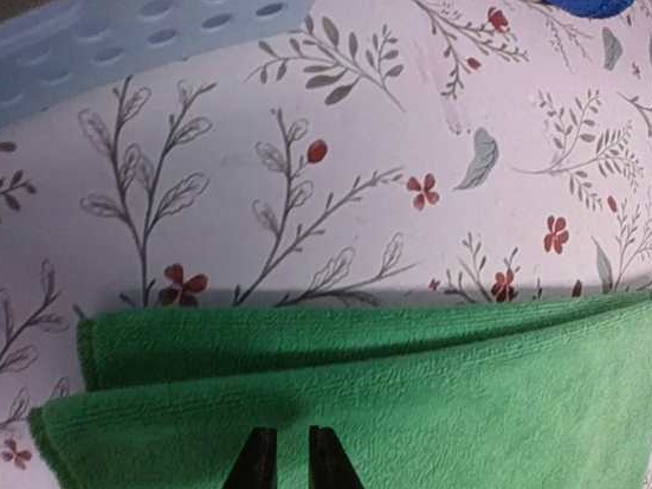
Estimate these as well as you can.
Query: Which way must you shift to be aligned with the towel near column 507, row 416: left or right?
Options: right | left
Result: right
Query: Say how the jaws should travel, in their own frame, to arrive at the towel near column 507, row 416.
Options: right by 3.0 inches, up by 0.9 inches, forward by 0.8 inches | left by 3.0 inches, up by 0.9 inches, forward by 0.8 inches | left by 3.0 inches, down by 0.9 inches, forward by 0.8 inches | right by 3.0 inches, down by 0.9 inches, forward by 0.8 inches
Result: right by 3.0 inches, down by 0.9 inches, forward by 0.8 inches
